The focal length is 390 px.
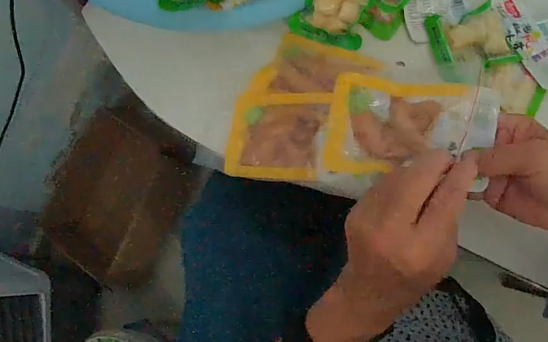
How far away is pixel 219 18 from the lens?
1.218 feet

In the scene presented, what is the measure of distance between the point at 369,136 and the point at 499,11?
0.729 feet

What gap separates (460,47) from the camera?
1.109 feet

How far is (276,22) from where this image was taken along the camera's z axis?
0.379 meters

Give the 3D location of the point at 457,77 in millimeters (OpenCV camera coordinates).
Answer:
(181, -91, 345)

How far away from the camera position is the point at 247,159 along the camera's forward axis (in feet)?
1.177

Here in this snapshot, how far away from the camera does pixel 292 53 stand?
0.373m

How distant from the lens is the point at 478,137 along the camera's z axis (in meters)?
0.273

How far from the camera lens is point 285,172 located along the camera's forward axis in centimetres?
34.7

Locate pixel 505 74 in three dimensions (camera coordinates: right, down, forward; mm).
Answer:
(236, -96, 338)

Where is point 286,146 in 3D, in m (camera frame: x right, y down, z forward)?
(0.011, -0.022, 0.346)

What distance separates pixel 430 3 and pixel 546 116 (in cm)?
17.3

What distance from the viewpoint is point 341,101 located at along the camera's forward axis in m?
0.315

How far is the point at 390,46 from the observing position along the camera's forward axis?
374 millimetres
